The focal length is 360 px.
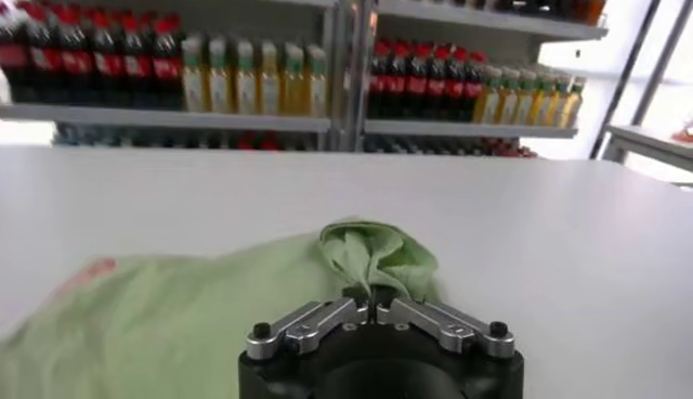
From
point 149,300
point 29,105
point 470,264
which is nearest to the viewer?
point 149,300

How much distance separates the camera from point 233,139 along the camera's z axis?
1236 millimetres

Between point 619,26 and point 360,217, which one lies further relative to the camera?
point 619,26

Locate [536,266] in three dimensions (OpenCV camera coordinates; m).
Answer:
(0.206, 0.066, 0.386)

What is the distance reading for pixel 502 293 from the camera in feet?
1.114

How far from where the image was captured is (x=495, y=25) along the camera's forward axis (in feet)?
3.721

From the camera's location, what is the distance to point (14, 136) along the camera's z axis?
139.3cm

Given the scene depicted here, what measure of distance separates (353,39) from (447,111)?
453 mm

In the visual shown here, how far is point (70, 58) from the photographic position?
35.79 inches

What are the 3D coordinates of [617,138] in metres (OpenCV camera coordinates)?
(0.924, -0.228, 1.207)

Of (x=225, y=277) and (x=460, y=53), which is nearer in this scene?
(x=225, y=277)

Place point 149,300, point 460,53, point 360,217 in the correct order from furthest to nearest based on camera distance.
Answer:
point 460,53 > point 360,217 > point 149,300

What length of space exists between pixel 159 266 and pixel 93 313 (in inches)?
2.27

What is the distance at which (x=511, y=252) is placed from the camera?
0.407m

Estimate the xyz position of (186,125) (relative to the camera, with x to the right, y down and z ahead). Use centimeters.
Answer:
(-46.5, -23.2, 103.5)

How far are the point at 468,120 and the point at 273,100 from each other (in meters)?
0.686

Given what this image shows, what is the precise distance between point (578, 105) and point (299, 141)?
1062 mm

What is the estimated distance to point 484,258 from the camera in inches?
15.31

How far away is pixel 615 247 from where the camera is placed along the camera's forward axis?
1.450 feet

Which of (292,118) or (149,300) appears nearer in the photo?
(149,300)

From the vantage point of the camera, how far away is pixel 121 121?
993 mm

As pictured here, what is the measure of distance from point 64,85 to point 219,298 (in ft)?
3.308

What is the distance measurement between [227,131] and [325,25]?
1.731 feet
